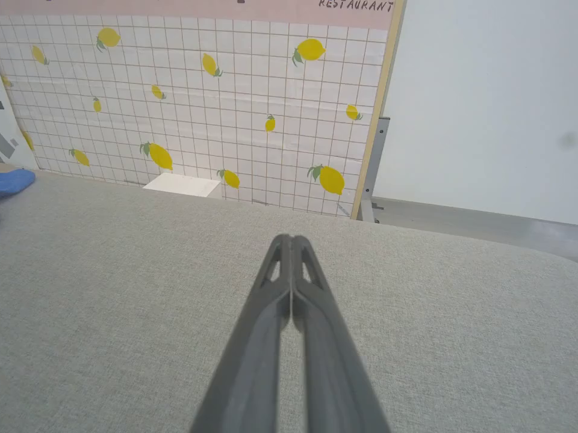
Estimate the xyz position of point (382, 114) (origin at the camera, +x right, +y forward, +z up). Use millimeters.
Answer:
(299, 941, 322)

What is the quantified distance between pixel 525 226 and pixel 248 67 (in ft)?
3.507

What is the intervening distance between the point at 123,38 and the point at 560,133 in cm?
130.1

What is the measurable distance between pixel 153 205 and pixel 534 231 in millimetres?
1239

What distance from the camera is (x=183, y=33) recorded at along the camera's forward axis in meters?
0.773

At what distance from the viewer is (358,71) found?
75.0 cm

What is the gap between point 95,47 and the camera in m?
0.831

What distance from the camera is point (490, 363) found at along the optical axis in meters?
0.257

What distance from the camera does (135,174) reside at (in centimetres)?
104.3

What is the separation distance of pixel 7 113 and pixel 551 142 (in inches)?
71.56

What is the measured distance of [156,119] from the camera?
0.916 metres

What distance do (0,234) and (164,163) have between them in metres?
0.684

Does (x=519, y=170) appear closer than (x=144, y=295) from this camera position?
No

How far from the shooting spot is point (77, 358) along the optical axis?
22.9cm

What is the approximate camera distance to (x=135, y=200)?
44.5 centimetres

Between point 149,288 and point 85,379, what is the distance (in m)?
0.093

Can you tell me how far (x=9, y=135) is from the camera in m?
1.052

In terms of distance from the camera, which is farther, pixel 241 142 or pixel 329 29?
pixel 241 142

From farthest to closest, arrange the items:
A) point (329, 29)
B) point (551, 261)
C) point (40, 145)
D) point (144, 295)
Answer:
point (40, 145) → point (329, 29) → point (551, 261) → point (144, 295)

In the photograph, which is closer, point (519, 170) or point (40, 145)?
point (519, 170)

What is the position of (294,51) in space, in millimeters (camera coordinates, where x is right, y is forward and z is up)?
(15, 752, 422)

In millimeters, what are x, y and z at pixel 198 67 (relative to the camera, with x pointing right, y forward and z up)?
(-249, 812, 414)

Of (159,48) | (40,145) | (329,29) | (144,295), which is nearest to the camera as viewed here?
(144,295)
